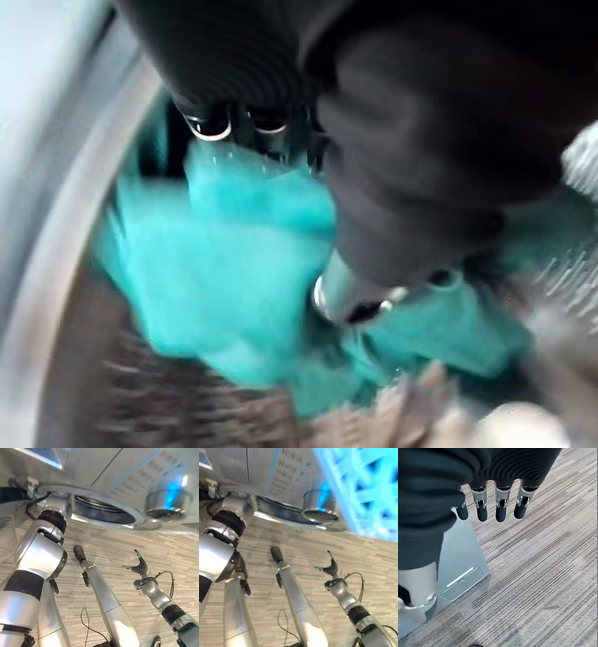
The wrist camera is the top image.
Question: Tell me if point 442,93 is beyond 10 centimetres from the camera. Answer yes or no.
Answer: No

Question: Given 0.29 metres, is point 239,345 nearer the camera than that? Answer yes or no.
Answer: Yes

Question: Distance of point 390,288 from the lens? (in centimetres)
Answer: Looks like 10.1 centimetres.

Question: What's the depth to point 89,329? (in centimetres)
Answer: The camera is 12.8 centimetres from point 89,329.

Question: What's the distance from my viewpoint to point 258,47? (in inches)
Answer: Estimated at 2.6 inches.

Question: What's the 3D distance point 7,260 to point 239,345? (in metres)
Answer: Estimated: 0.099 metres.

